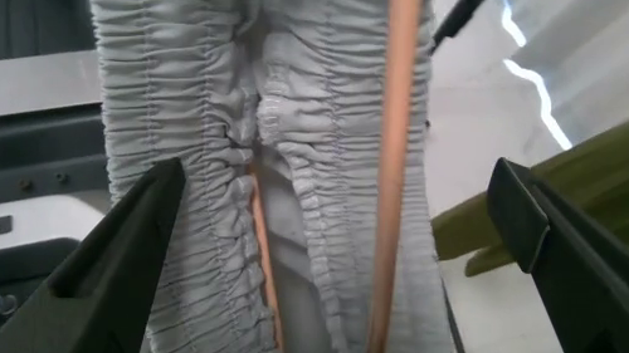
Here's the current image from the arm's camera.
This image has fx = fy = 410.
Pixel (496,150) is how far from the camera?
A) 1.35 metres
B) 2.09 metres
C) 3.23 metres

A

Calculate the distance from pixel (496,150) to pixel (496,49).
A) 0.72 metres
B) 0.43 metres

B

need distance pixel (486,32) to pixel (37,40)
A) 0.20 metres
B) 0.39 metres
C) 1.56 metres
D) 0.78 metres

C

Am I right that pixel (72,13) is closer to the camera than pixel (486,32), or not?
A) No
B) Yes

B

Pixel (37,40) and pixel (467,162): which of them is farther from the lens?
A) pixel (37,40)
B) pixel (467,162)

B

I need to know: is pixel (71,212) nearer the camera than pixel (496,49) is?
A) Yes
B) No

A

